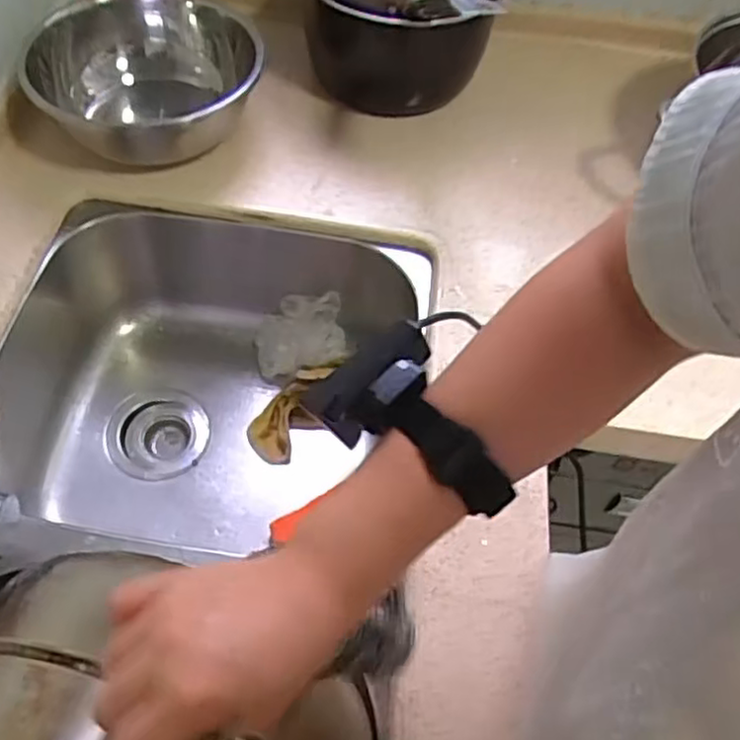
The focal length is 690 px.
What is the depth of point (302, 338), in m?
0.750
